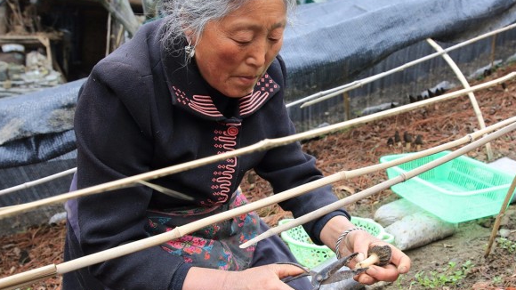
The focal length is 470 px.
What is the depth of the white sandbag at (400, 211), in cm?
298.4
